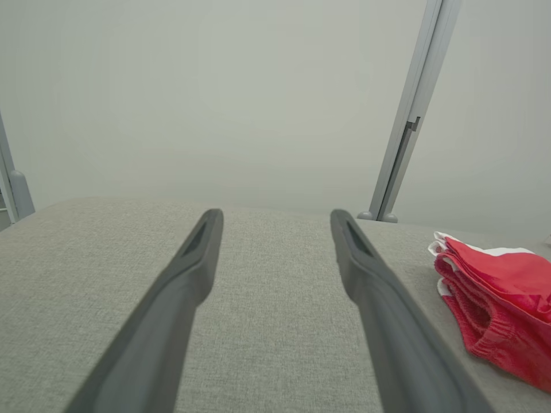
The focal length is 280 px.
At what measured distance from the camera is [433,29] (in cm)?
56.1

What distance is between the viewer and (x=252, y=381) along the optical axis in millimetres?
207

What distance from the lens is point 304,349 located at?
0.756 feet

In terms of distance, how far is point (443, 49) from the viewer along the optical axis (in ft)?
1.885

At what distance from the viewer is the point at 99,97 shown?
66.9 cm

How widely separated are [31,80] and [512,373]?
3.258 ft

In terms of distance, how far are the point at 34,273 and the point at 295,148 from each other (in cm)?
54.6

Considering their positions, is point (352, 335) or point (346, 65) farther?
point (346, 65)

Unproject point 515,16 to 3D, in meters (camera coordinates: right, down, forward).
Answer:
(0.500, -0.396, 0.533)

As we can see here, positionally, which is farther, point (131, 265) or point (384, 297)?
point (131, 265)

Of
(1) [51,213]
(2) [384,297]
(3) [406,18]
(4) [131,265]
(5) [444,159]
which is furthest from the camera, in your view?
(5) [444,159]

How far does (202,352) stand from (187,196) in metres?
0.593

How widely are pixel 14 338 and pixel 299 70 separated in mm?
622

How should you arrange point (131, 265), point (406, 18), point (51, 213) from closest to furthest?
point (131, 265) → point (51, 213) → point (406, 18)

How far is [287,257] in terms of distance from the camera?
1.107 feet

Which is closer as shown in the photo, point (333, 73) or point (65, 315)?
point (65, 315)

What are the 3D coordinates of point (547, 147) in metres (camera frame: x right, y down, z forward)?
(0.674, -0.147, 0.648)

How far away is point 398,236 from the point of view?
1.374 ft

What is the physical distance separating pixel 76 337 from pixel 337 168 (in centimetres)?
61.2

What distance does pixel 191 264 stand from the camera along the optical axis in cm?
8.1

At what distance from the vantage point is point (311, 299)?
279 mm

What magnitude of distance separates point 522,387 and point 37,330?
39.3 cm

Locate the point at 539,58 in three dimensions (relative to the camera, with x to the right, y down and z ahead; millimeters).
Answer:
(581, -325, 563)
